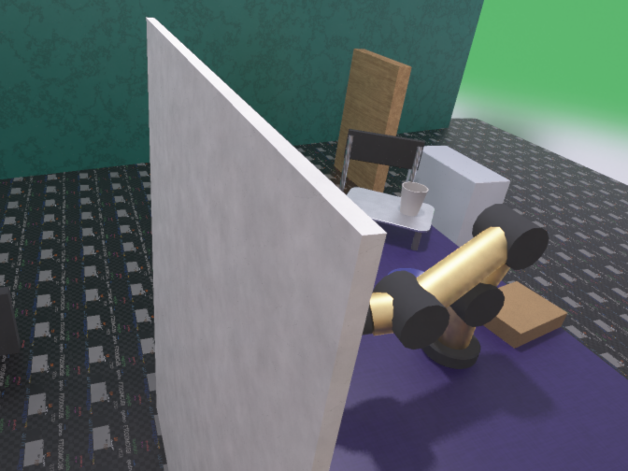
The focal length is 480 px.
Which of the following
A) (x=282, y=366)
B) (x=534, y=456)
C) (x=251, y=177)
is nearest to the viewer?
(x=282, y=366)

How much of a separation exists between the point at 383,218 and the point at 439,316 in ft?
2.30

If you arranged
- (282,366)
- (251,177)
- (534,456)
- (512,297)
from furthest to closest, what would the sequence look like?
(512,297) → (534,456) → (251,177) → (282,366)

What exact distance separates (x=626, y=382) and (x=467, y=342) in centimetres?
37.4

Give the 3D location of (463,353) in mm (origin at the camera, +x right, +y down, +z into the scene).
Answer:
(321, 256, 1070)

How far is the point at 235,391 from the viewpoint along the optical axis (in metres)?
0.70

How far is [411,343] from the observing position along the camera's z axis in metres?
0.85

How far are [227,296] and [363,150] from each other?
215.9 cm

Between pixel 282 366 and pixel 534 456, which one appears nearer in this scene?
pixel 282 366

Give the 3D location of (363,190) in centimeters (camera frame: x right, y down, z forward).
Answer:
(16.8, -15.7, 168.9)

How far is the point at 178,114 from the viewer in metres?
0.92

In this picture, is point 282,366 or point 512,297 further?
point 512,297

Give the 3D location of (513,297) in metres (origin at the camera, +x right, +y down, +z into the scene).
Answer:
(0.511, 0.159, 1.277)

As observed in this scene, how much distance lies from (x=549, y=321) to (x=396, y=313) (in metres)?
0.57

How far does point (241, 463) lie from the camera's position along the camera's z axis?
0.71 metres

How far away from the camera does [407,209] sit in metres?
1.54

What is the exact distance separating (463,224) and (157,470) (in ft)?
6.72

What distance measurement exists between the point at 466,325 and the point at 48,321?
2.00 meters

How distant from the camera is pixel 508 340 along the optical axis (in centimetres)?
117.6

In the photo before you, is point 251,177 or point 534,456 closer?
point 251,177

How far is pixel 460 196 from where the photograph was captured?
2.85m

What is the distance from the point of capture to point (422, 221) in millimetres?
1536

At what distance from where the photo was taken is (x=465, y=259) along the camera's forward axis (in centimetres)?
91.5
